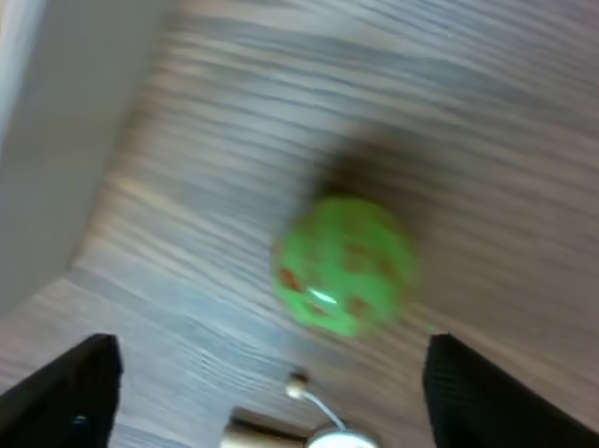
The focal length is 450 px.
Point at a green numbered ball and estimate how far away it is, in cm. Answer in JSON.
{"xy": [348, 268], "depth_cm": 18.5}
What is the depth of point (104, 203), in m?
0.27
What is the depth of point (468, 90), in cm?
21.6
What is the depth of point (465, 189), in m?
0.23
